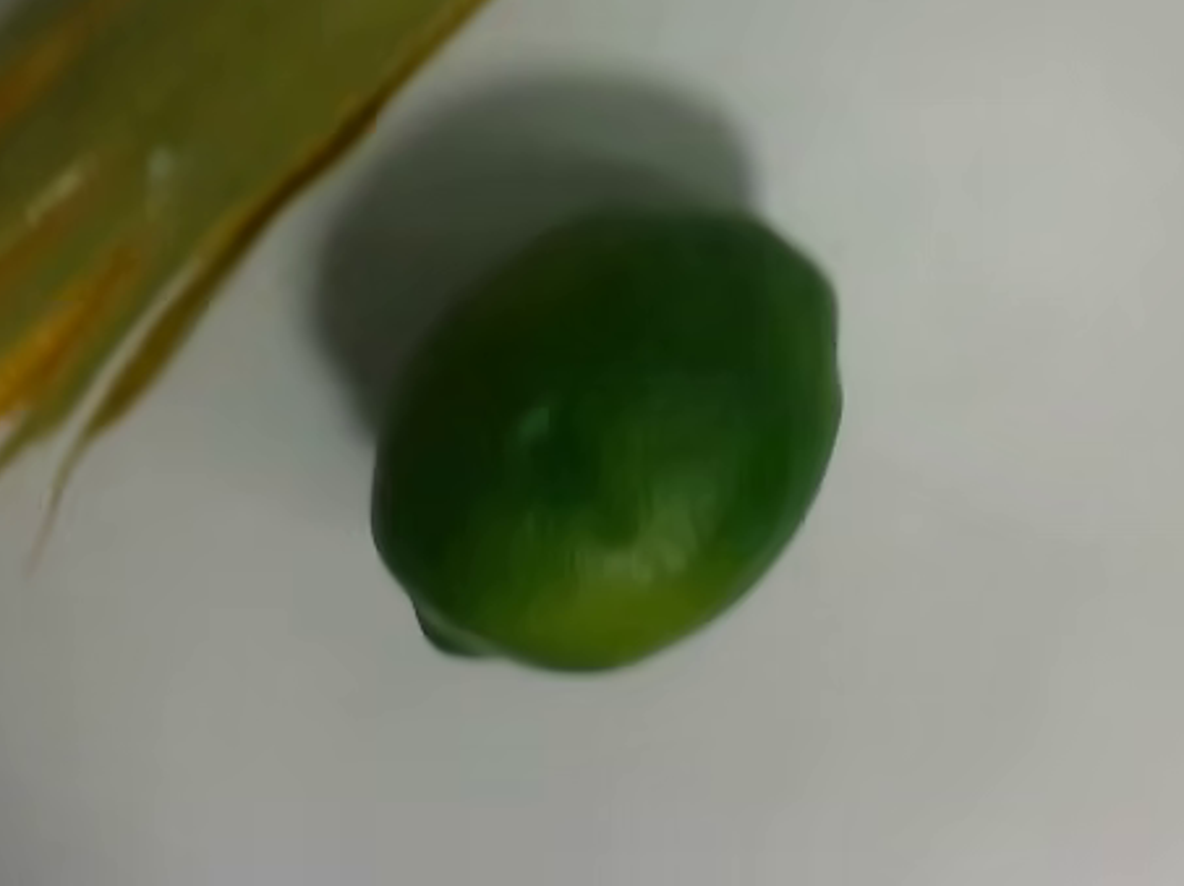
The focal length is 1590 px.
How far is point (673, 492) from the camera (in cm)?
22.5
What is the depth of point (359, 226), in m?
0.27
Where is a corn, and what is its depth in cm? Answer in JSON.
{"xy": [181, 131], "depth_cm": 22.1}
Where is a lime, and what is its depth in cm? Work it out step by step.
Position in the image: (610, 440)
Edge pixels: (606, 213), (606, 670)
Apparent size = 670 - 213 = 457 px
Actual size ≈ 7.0 cm
Distance = focal length · actual size / apparent size = 1590 · 7.0 / 457 = 24.4 cm
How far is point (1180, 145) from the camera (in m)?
0.28
